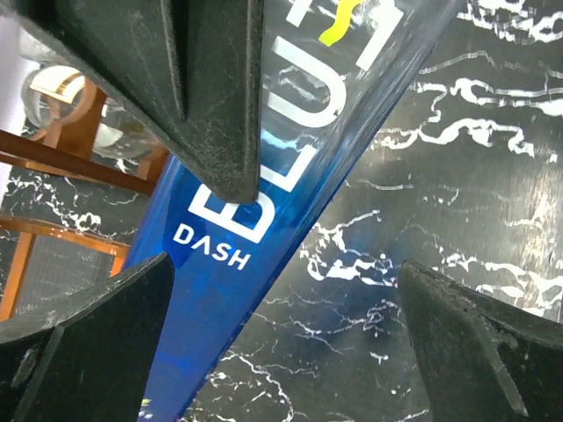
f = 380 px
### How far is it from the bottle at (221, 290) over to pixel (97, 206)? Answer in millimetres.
Somewhere around 403 mm.

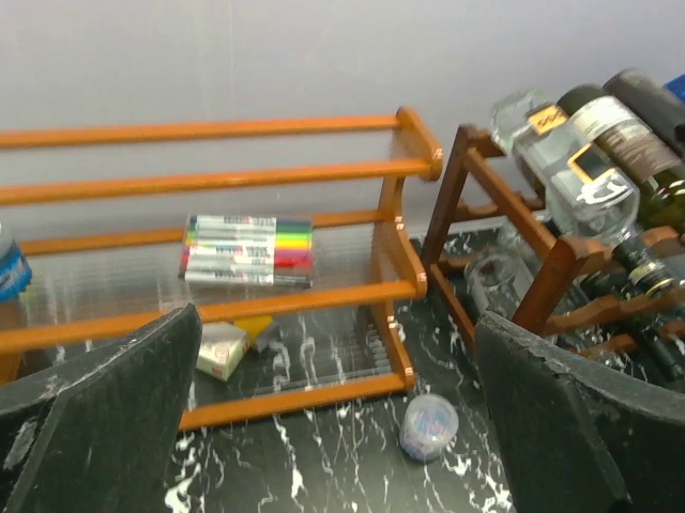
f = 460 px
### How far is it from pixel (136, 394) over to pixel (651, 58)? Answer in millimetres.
Somewhere around 890 mm.

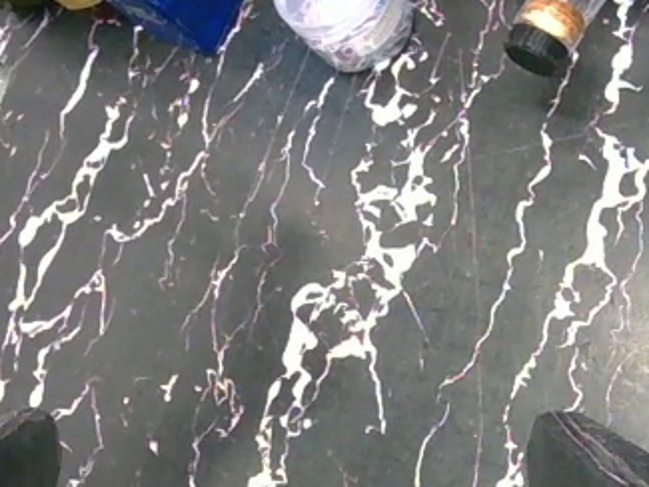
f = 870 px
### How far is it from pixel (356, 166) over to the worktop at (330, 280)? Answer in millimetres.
Somewhere around 64 mm.

